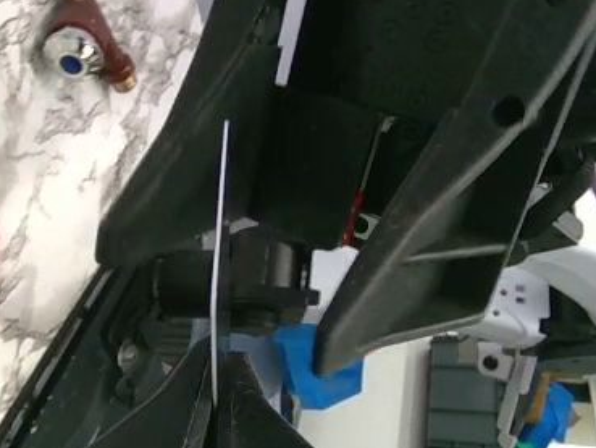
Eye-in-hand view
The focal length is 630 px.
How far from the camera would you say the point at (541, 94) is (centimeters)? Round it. 16 centimeters
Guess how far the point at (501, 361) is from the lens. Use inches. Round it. 28 inches
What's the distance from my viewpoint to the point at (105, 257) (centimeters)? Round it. 17 centimeters
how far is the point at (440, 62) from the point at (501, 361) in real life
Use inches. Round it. 23 inches
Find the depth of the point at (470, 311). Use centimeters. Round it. 19 centimeters
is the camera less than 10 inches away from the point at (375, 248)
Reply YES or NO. YES
